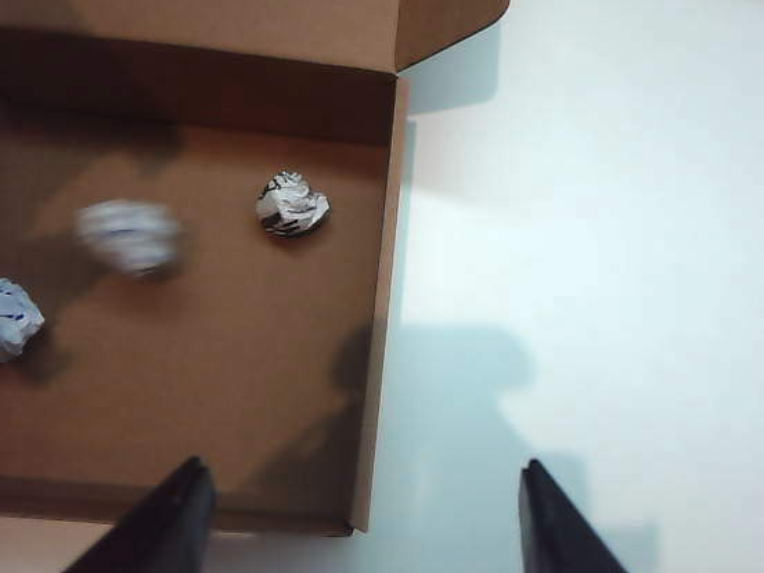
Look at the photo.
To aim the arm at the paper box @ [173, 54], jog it 108 millimeters left and 5 millimeters up.
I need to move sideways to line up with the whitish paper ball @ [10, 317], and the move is 167 millimeters left.
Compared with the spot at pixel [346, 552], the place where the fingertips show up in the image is higher.
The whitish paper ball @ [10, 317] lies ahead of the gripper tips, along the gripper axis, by 140 millimeters.
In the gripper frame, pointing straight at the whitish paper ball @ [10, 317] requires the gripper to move down.
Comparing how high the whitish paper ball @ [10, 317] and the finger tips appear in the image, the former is higher.
